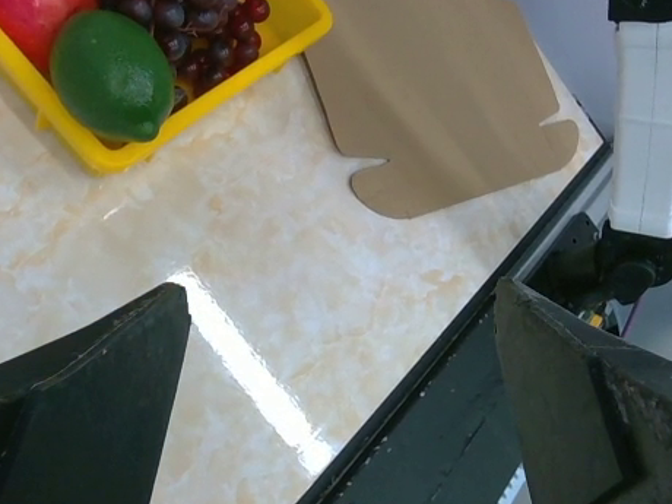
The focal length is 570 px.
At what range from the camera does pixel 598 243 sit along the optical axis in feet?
1.781

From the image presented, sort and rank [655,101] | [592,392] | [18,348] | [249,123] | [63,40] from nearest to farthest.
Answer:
[592,392], [63,40], [18,348], [655,101], [249,123]

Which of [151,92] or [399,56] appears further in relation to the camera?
[399,56]

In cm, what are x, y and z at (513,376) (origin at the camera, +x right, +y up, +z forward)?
(4.1, -2.8, 13.3)

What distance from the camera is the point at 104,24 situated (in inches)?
12.63

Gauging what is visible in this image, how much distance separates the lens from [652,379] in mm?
83

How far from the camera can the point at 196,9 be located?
382 mm

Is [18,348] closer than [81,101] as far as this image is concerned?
No

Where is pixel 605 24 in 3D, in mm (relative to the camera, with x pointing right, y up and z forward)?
(352, 298, 726)

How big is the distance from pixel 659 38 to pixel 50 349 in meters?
0.410

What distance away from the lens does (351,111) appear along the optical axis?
1.772 feet

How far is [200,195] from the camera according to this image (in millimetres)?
440

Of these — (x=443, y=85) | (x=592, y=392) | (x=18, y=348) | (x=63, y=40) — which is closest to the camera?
(x=592, y=392)

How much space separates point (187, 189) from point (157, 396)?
0.329m

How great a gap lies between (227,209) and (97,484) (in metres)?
0.361

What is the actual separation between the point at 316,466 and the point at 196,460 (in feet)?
0.301

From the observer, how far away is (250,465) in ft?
1.331

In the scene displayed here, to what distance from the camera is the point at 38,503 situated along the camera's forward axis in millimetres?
79

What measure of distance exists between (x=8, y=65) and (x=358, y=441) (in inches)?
14.09

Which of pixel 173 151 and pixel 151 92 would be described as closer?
pixel 151 92

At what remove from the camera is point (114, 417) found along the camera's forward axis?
10.3 cm

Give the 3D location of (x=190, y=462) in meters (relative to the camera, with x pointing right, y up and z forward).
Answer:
(-0.097, -0.140, 0.386)

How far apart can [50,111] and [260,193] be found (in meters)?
0.174
